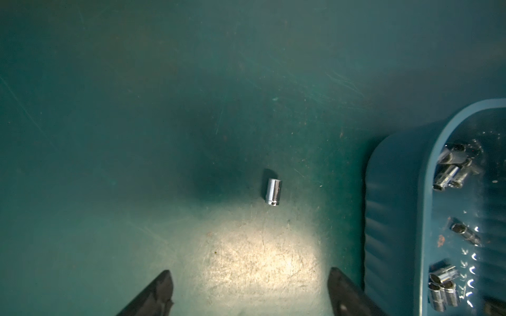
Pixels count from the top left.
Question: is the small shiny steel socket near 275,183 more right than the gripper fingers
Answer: yes

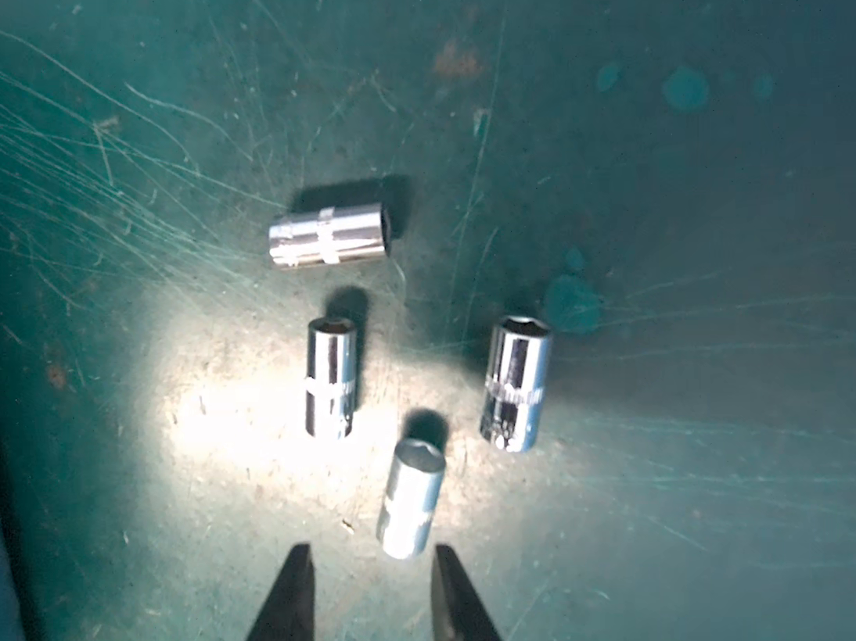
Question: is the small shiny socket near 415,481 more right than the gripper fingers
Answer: yes

